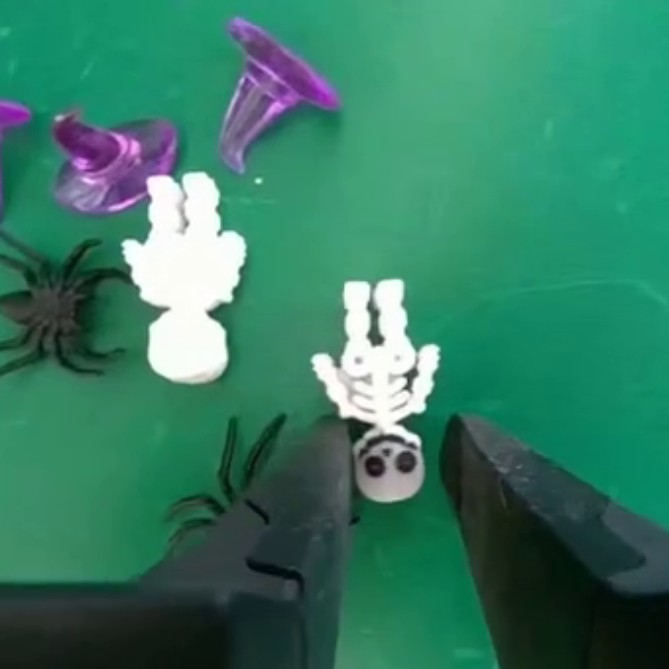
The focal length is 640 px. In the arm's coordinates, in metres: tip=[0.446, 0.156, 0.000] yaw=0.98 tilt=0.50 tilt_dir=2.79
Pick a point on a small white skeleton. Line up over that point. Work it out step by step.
Small white skeleton: at (370, 390)
Where the gripper would land: (417, 453)
Error right in the image: about -0.007 m
Error up in the image: about 0.011 m
Image right, in the arm's axes = (cos(yaw), sin(yaw)) = (cos(0.98), sin(0.98)) = (0.557, 0.830)
Image up, in the arm's axes = (-sin(yaw), cos(yaw)) = (-0.830, 0.557)
Move = error right * image right + error up * image up = -0.007 * (0.557, 0.830) + 0.011 * (-0.830, 0.557) = (-0.013, 0.000) m
New position = tip + move = (0.446, 0.156) + (-0.013, 0.000) = (0.433, 0.156) m
Distance to move = sqrt((-0.013)^2 + 0.000^2) = 0.013 m
Lined up before the move (within 0.02 m)? 0.013 < 0.02, so yes
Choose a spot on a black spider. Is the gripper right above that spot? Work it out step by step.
Black spider: at (42, 307)
Where the gripper would land: (417, 453)
Error right in the image: about -0.066 m
Error up in the image: about 0.025 m
Image right, in the arm's axes = (cos(yaw), sin(yaw)) = (cos(0.98), sin(0.98)) = (0.557, 0.830)
Image up, in the arm's axes = (-sin(yaw), cos(yaw)) = (-0.830, 0.557)
Move = error right * image right + error up * image up = -0.066 * (0.557, 0.830) + 0.025 * (-0.830, 0.557) = (-0.058, -0.041) m
New position = tip + move = (0.446, 0.156) + (-0.058, -0.041) = (0.388, 0.115) m
Distance to move = sqrt((-0.058)^2 + (-0.041)^2) = 0.071 m
Lined up (within 0.02 m)? 0.071 >= 0.02, so no
